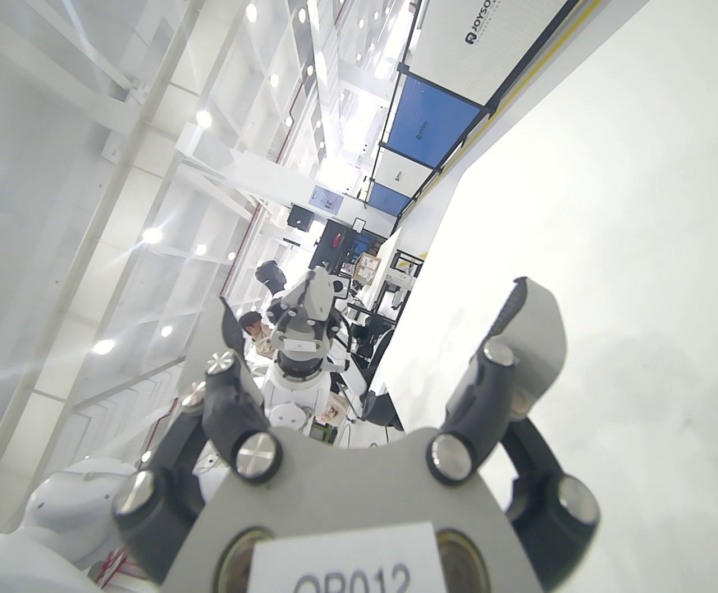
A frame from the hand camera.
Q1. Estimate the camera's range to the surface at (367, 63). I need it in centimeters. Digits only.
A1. 541.5

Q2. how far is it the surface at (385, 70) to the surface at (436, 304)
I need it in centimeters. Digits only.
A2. 677.7

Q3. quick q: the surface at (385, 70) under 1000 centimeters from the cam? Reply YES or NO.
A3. YES.

